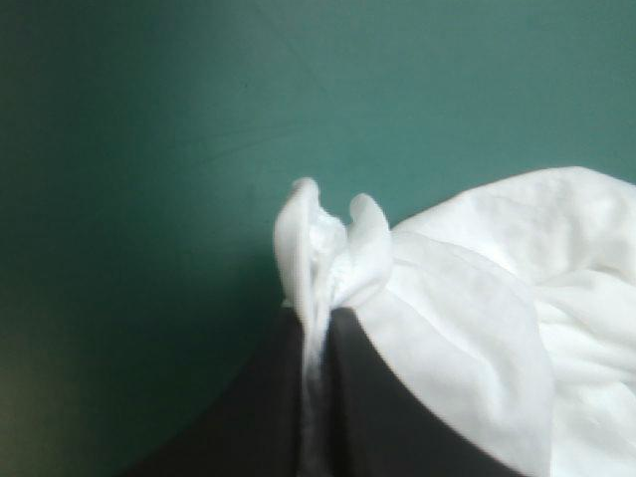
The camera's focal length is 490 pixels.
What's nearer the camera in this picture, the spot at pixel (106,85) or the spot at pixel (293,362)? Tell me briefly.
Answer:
Looks like the spot at pixel (293,362).
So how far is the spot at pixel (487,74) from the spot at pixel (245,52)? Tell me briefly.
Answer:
approx 137 millimetres
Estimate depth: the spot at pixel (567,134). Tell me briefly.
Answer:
Roughly 284 millimetres.
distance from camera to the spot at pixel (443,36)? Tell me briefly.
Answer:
Close to 276 millimetres.
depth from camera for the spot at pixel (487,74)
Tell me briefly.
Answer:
Approximately 279 millimetres.
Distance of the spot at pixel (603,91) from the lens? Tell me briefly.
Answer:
Roughly 291 millimetres from the viewpoint.
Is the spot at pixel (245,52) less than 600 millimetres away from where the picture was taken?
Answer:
yes
